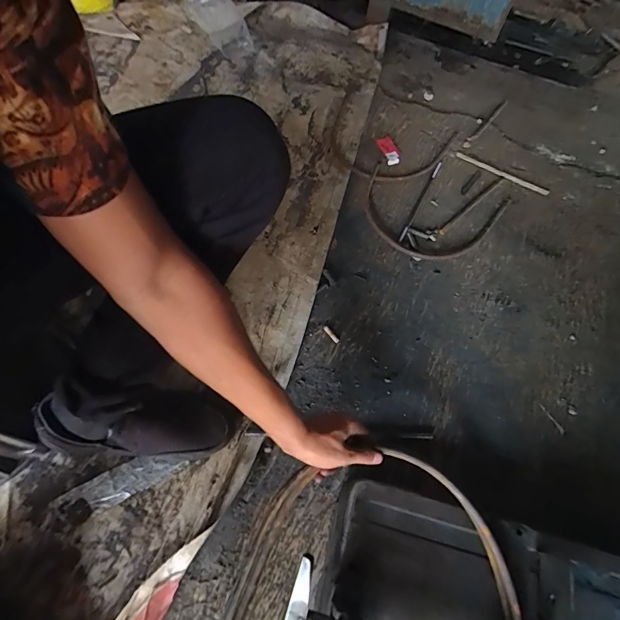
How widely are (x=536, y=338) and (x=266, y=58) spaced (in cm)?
102.3

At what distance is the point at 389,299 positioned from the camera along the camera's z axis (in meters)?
0.738

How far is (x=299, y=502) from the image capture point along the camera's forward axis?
0.557 m

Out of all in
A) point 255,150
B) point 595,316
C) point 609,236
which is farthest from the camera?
point 609,236

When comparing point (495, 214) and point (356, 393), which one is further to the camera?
point (495, 214)

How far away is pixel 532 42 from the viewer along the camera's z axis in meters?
1.187

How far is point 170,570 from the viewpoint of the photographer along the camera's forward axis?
1.600ft

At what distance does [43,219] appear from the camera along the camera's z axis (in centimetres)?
27.8

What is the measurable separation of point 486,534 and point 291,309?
0.441m

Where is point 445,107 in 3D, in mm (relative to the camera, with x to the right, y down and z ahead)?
(389, -579, 1092)

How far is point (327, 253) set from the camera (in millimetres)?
777

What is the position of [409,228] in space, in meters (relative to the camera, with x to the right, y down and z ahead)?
(0.212, -0.172, 0.808)

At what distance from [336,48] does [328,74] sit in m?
0.140

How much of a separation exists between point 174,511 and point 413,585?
0.329 meters

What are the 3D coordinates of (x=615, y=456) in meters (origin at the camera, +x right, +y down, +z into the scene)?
(0.494, 0.236, 0.616)

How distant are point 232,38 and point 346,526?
50.57 inches

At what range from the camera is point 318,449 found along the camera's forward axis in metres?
0.447

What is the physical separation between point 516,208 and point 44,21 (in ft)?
2.887

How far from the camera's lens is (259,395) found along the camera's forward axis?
411mm

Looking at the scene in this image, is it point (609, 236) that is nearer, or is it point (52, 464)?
point (52, 464)

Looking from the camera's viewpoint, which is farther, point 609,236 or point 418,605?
point 609,236

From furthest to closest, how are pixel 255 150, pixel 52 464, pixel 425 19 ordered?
pixel 425 19 > pixel 52 464 > pixel 255 150

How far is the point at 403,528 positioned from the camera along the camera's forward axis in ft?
1.615
